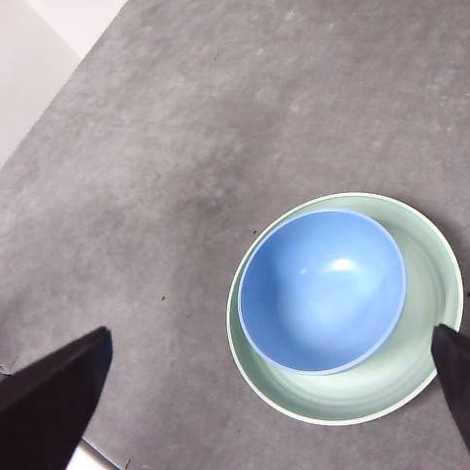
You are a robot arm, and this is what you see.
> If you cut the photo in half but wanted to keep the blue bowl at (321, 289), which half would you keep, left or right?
right
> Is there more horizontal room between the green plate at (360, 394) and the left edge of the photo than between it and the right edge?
yes
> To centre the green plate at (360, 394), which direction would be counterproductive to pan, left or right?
left
